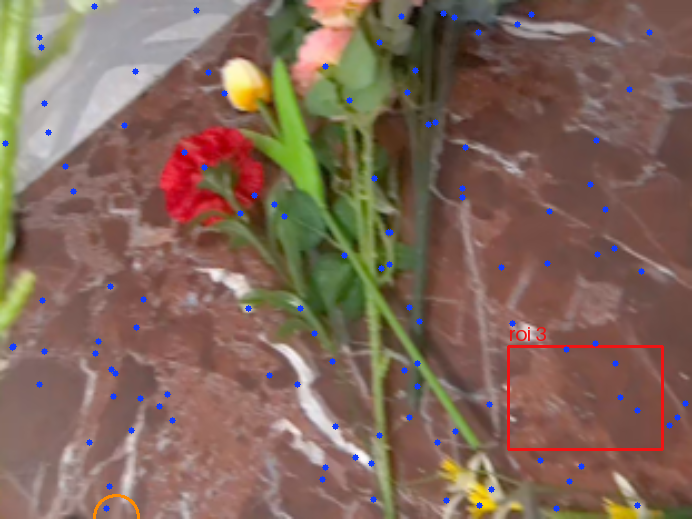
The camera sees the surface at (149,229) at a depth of 0.523 m.
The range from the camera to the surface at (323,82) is 0.480 m.
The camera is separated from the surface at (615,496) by 0.372 m.
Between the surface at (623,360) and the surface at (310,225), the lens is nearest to the surface at (623,360).
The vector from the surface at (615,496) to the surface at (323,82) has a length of 0.285 m.
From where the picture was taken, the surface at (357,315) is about 0.446 m away.
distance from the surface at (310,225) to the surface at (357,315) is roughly 0.066 m
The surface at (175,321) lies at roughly 0.481 m from the camera.
